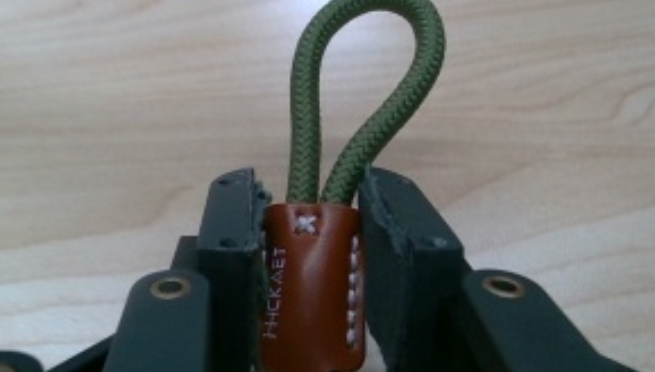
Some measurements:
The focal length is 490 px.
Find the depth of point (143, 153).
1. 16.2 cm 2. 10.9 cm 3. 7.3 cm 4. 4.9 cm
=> 1.
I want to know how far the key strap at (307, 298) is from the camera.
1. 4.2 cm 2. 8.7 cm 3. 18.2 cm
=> 2.
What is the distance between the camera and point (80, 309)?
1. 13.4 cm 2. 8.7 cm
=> 1.
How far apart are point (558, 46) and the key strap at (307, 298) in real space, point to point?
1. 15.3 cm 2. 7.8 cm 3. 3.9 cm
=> 1.
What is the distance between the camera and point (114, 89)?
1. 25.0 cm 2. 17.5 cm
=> 2.
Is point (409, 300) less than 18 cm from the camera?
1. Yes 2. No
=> 1.
